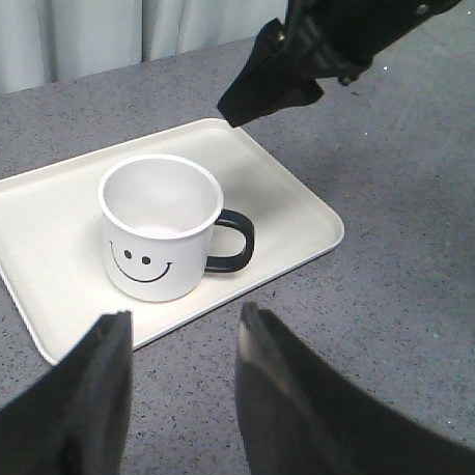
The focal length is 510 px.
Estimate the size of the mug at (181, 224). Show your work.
True span ≈ 11.3 cm
Opposite edges: (102, 232), (248, 219)
Apparent span = √((248 − 102)² + (232 − 219)²) = 147 px
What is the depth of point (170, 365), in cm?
38.2
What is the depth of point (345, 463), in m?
0.062
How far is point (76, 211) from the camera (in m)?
0.481
